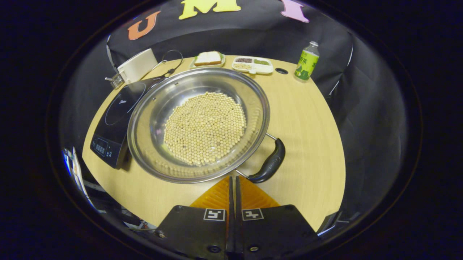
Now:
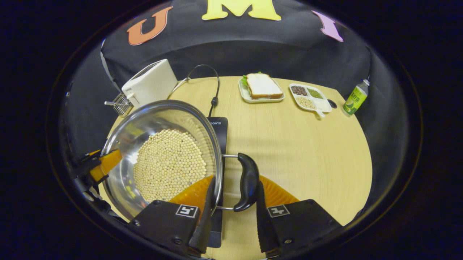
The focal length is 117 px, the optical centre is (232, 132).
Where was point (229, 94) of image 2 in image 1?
[185, 67]
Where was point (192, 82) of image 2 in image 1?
[167, 63]
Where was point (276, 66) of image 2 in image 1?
[238, 47]
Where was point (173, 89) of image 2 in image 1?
[151, 69]
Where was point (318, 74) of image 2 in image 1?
[283, 53]
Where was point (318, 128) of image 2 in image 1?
hidden
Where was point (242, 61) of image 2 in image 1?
[207, 46]
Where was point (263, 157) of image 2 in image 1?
hidden
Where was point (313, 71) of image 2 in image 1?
[276, 50]
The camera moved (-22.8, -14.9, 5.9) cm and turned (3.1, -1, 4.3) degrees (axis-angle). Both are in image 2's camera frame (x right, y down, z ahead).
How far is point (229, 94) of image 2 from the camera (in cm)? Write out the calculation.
Match in image 1: (185, 67)
Lens distortion: too large to triangulate
Depth by eye ≈ 39.3 cm
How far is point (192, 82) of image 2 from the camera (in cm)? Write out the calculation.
Match in image 1: (167, 63)
Lens distortion: too large to triangulate
Depth by eye ≈ 46.6 cm
